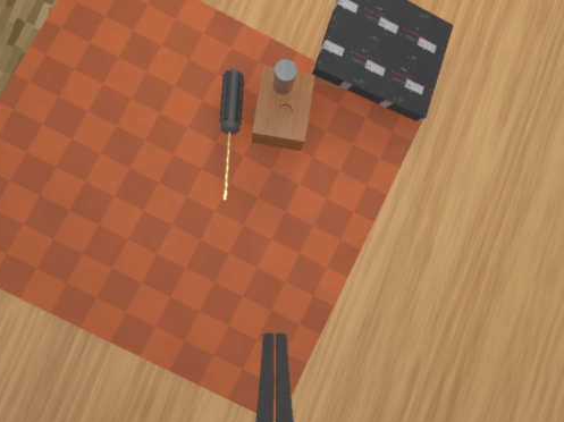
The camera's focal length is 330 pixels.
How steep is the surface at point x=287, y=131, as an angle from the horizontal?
0°.
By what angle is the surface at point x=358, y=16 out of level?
10°.
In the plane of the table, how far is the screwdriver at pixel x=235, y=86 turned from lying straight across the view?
87°.
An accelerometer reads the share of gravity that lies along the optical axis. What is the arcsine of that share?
83°.
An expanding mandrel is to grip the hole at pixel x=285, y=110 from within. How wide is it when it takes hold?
0.6 inches.
